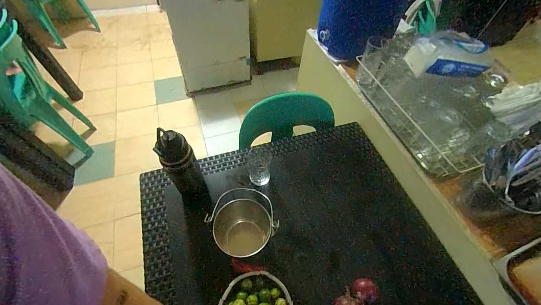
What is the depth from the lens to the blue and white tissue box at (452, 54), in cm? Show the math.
Edge pixels: (402, 57), (492, 56)
Physical size parallel to the image plane ≈ 24.7 cm
Size in the image = √((492 - 402)² + (57 - 56)²) = 90 px
Focal length ≈ 240 px
Distance = focal length · physical size / size in the image = 240 · 24.7 / 90 = 65.9 cm
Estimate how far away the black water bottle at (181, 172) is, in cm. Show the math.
Edge pixels: (159, 127), (203, 207)
Physical size parallel to the image plane ≈ 22.8 cm
Size in the image = √((203 - 159)² + (207 - 127)²) = 91 px
Distance = focal length · physical size / size in the image = 240 · 22.8 / 91 = 60.1 cm
